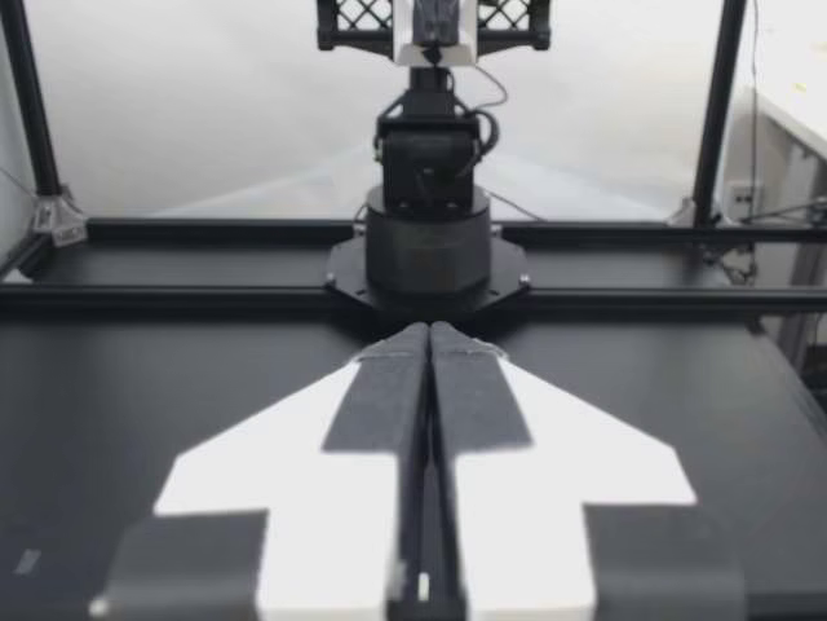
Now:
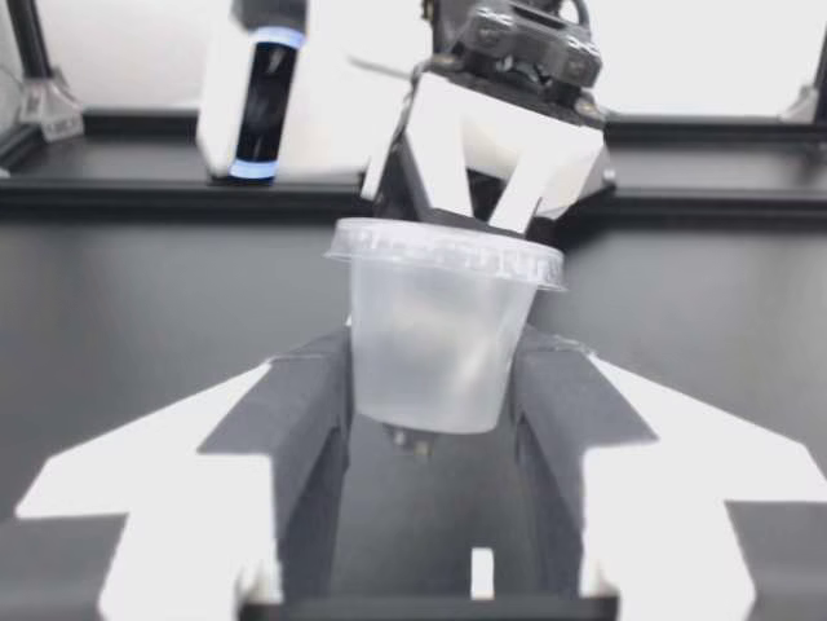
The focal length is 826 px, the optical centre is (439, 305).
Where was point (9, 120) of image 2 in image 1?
[24, 231]
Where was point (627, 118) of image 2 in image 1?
[546, 225]
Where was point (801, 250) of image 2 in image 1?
[676, 338]
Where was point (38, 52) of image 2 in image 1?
[50, 172]
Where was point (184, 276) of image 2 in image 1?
[187, 367]
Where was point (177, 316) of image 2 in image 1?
[185, 401]
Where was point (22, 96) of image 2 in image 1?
[35, 209]
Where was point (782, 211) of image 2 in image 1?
[664, 306]
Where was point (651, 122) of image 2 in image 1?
[566, 228]
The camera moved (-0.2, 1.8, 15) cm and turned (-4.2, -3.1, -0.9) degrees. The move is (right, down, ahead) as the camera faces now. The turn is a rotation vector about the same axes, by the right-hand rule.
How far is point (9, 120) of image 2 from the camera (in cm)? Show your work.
Same point in image 1: (24, 231)
Lens distortion: small
Without the rotation = (24, 231) rotated by (4.2, 3.1, 0.9) degrees = (77, 166)
Parallax in x = 77 - 9 = 68 px
Pixels from centre = 77 - 439 = -362 px
Depth = (focal length * move right - pixels from centre * move ahead) / parallax = (826 * (-0.2) - (-362) * 15) / 68 = (-165.2 - (-5430)) / 68 = 5264.8 / 68 = 77.4 cm
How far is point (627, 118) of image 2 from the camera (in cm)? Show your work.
Same point in image 1: (546, 225)
Lens distortion: small
Without the rotation = (546, 225) rotated by (4.2, 3.1, 0.9) degrees = (595, 164)
Parallax in y = 164 - 118 = 46 px
Pixels from centre = 164 - 305 = -141 px
Depth = (focal length * move down - pixels from centre * move ahead) / parallax = (826 * 1.8 - (-141) * 15) / 46 = (1486.8 - (-2115)) / 46 = 3601.8 / 46 = 78.3 cm
